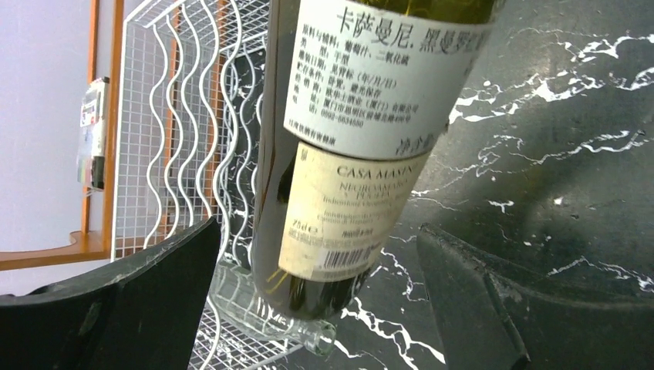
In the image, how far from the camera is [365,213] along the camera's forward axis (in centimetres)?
13.1

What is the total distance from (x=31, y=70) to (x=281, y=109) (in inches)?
23.85

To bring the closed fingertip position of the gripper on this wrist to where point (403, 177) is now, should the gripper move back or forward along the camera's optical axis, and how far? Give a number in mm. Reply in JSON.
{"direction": "back", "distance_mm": 25}

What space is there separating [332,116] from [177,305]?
79 millimetres

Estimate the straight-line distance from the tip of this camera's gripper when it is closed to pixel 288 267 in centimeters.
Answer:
2.5

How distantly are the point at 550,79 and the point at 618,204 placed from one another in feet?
0.294

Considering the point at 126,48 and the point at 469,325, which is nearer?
the point at 469,325

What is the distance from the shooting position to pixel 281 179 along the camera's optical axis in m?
0.130

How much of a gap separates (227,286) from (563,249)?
1.296ft

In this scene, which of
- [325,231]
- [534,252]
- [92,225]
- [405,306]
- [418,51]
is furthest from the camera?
[92,225]

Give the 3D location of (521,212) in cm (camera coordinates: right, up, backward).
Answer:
(14.0, -1.7, -23.1)

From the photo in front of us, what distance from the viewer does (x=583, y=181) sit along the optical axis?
0.208 metres

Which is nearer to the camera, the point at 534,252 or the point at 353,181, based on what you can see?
the point at 353,181

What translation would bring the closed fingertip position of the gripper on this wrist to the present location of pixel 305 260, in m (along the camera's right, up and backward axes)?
(-0.005, -0.015, -0.001)

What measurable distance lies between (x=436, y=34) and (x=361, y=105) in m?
0.027

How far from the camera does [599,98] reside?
8.00 inches

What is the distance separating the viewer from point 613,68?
19.9 cm

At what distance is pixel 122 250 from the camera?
1.346 feet

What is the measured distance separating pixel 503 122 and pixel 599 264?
109 mm

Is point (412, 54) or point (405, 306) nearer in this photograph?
point (412, 54)

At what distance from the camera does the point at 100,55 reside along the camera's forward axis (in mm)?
508

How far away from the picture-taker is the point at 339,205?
0.416 ft

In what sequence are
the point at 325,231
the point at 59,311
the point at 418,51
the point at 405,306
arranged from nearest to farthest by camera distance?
1. the point at 59,311
2. the point at 418,51
3. the point at 325,231
4. the point at 405,306

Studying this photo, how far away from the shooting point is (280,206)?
13.8 centimetres

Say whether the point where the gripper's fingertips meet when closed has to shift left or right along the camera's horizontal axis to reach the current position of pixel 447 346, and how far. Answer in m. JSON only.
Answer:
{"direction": "right", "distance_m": 0.046}

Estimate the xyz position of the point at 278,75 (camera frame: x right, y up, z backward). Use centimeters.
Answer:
(-1.4, 3.7, -10.9)

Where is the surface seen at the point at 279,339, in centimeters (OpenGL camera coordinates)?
(-4.7, -17.1, -37.5)
